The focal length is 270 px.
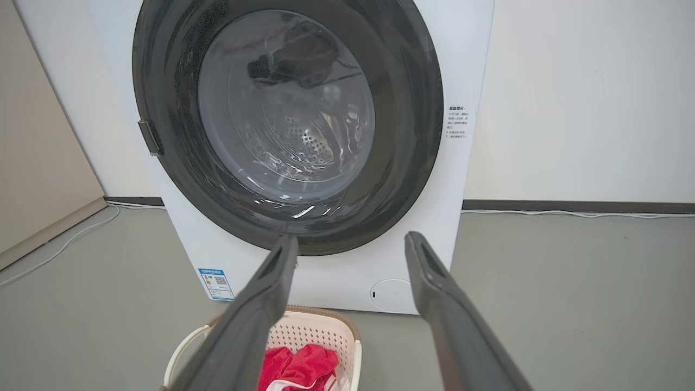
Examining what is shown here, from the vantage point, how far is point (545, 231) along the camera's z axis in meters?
1.003

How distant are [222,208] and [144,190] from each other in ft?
3.757

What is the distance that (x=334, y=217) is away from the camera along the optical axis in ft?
1.773

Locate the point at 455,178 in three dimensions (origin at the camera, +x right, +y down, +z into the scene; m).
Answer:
(0.195, -0.069, 0.488)

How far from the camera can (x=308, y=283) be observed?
71.0cm

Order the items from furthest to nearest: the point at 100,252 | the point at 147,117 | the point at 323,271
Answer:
the point at 100,252
the point at 323,271
the point at 147,117

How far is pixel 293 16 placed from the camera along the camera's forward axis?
396 millimetres

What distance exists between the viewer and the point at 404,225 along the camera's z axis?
0.561 metres

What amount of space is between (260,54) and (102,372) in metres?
0.840

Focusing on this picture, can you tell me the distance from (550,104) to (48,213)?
2.132 meters

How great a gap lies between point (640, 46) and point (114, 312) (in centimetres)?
182.2

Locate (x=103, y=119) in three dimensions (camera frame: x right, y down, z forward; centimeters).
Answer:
(-112.4, -44.4, 120.4)

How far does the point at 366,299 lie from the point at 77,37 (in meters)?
1.497

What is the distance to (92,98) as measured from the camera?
1.151 metres

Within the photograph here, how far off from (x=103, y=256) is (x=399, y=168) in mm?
1277

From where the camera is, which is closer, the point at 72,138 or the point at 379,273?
the point at 379,273

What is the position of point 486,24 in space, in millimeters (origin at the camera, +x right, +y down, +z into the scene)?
(191, -265, 364)

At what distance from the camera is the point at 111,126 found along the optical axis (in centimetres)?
121.5

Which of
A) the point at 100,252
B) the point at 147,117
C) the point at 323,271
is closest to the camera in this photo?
the point at 147,117

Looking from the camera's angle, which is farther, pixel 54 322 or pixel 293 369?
pixel 54 322

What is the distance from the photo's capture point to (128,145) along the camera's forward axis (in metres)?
1.259

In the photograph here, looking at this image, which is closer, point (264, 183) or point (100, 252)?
point (264, 183)

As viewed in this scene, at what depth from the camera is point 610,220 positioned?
1034 millimetres
